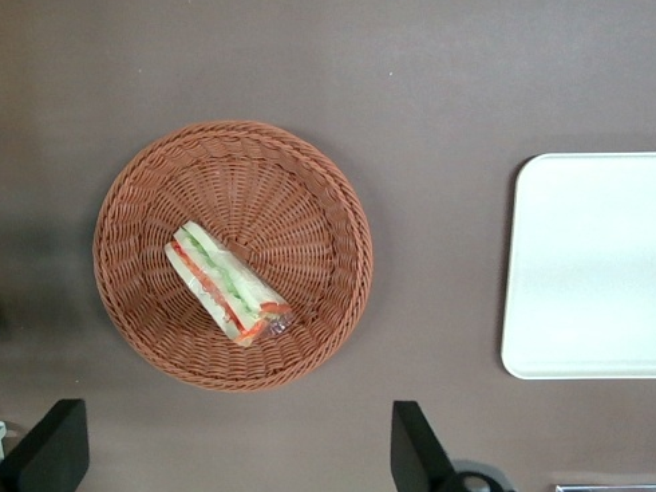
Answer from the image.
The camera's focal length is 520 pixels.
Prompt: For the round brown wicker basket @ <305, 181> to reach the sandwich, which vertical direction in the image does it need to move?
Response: down

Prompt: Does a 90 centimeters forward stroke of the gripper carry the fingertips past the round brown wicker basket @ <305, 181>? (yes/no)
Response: yes

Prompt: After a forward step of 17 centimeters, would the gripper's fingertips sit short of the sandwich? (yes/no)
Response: yes

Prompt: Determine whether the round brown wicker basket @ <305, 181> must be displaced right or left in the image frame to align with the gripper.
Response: left

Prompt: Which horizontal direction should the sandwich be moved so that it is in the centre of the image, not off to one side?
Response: right

